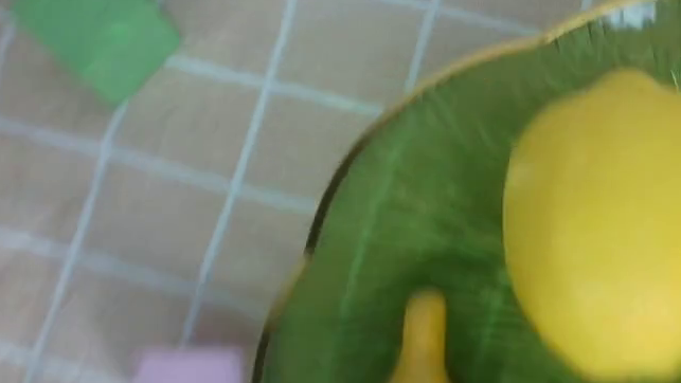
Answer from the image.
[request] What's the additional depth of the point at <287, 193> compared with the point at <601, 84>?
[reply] 6.1 cm
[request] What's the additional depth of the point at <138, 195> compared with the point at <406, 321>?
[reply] 5.4 cm
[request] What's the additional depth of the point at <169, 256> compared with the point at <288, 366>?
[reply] 4.4 cm
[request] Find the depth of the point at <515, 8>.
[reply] 31.3 cm
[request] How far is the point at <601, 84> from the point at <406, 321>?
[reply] 8.4 cm
